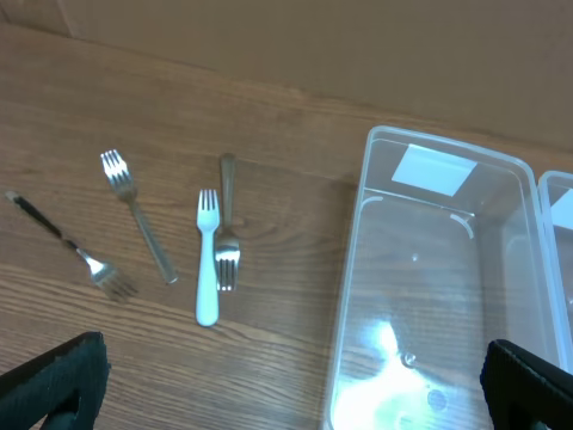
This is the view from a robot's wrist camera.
Q1. What is the distance that the fingertips are from the white plastic fork located at column 207, row 300?
[a] 62.2 cm [b] 31.5 cm
A1. b

Q2. Lateral offset direction of the metal fork located at column 114, row 165 relative to the TCP: left or right?
[a] right [b] left
A2. b

Q3. What is the projected distance from the fingertips to the metal fork located at column 114, row 165 along the approach direction?
[a] 65.2 cm [b] 36.9 cm [c] 20.9 cm
A3. b

